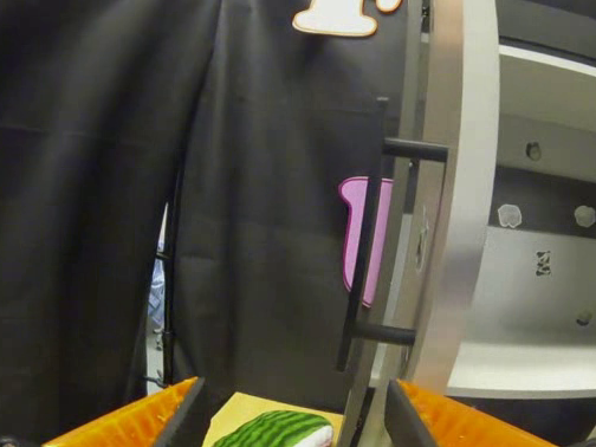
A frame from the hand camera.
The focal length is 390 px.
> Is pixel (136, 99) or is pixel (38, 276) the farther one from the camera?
pixel (136, 99)
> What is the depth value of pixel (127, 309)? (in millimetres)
629
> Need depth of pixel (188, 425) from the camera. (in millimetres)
112
